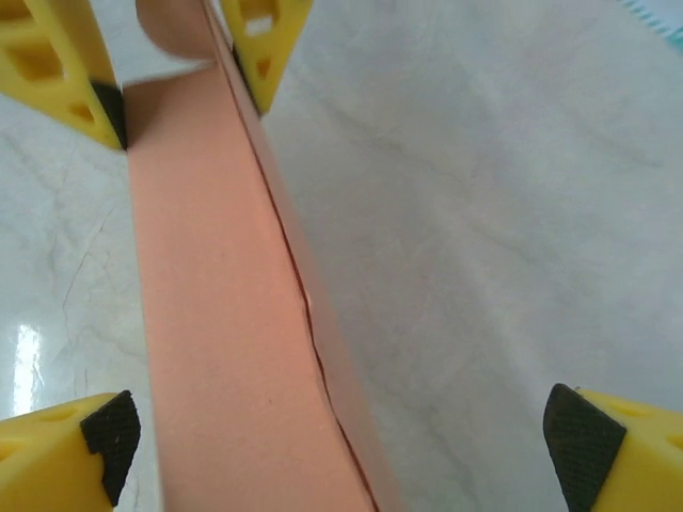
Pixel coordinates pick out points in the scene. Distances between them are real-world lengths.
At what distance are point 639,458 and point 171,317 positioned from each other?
0.089 metres

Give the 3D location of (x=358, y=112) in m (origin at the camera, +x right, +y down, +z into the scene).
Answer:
(0.015, -0.101, 0.292)

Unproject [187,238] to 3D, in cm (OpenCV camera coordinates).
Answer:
(-3.5, -0.5, 9.9)

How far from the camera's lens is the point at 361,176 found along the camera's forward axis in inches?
10.25

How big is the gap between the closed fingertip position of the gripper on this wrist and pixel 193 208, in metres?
0.061

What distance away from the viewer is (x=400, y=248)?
0.235 metres

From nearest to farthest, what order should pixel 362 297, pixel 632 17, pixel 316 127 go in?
pixel 362 297
pixel 316 127
pixel 632 17

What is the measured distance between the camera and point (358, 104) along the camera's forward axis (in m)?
0.297

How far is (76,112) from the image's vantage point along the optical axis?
0.371 feet

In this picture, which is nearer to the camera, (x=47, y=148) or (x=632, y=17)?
(x=47, y=148)

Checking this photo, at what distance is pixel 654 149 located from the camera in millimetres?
298

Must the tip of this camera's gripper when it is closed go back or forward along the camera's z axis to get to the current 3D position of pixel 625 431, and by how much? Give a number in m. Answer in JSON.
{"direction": "back", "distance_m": 0.024}

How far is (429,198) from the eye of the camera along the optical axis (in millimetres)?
255

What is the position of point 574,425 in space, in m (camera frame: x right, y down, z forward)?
(0.048, 0.034, 0.083)

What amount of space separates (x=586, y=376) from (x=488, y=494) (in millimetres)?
78

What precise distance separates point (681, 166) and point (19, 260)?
415 mm

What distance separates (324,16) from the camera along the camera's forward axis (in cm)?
35.3

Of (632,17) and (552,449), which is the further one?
(632,17)

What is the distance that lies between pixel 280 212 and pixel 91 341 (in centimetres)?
14.7

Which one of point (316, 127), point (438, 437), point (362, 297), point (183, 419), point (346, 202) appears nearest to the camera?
point (183, 419)

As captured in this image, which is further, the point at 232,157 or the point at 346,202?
the point at 346,202

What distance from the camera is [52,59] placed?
0.106m

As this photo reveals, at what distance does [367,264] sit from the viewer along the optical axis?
0.745ft

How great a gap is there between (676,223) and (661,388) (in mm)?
117

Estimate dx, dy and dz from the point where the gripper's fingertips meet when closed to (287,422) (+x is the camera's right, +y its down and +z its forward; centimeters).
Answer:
(-1.0, -0.5, -1.8)

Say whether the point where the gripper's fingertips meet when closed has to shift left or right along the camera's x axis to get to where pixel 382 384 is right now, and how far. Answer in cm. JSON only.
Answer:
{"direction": "right", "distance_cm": 2.0}

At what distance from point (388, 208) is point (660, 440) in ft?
0.633
